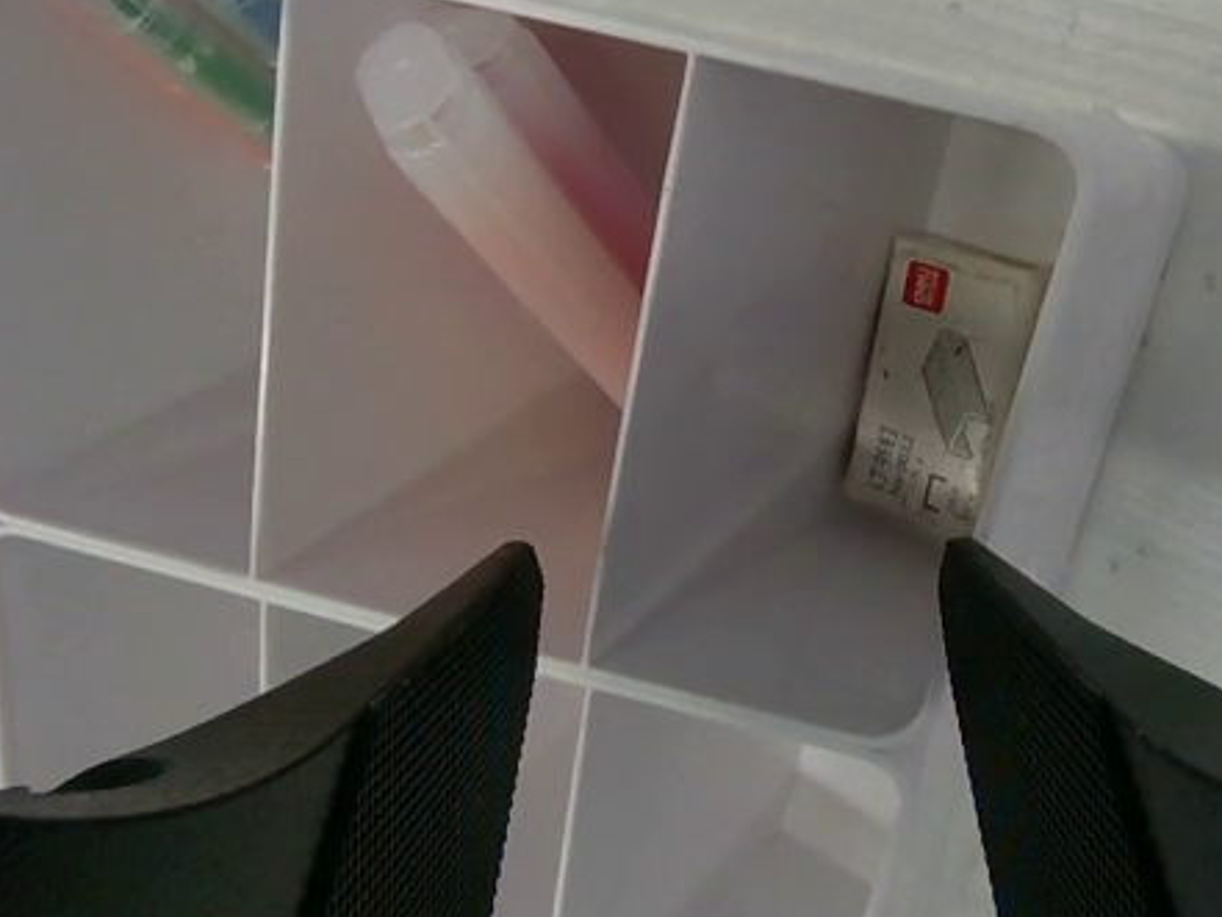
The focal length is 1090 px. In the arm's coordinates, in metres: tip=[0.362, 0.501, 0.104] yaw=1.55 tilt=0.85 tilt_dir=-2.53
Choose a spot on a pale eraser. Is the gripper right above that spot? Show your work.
Pale eraser: at (960, 306)
Going straight down, the gripper lands at: (943, 438)
Gap right in the image ~ 0.001 m
Gap up in the image ~ 0.025 m
Image right, in the arm's axes = (cos(yaw), sin(yaw)) = (cos(1.55), sin(1.55)) = (0.021, 1.000)
Image up, in the arm's axes = (-sin(yaw), cos(yaw)) = (-1.000, 0.021)
Move = gap right * image right + gap up * image up = 0.001 * (0.021, 1.000) + 0.025 * (-1.000, 0.021) = (-0.025, 0.002) m
Target = tip + move = (0.362, 0.501) + (-0.025, 0.002) = (0.337, 0.503) m
Length of the move = sqrt((-0.025)**2 + 0.002**2) = 0.025 m
Lined up (within 0.02 m)? 0.025 >= 0.02, so no
